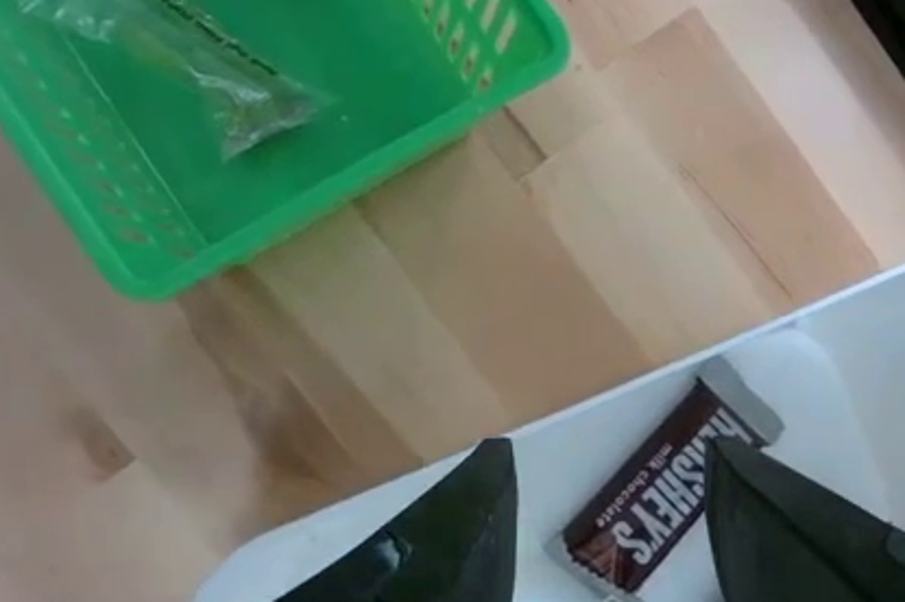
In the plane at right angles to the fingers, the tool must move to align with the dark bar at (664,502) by 1.9 cm to the right and 5.7 cm down.
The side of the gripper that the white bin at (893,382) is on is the right.
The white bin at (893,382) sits 21.0 cm from the camera.
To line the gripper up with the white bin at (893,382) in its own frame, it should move 8.7 cm to the right and 2.5 cm down.
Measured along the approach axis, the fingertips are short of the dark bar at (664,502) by 8.4 cm.
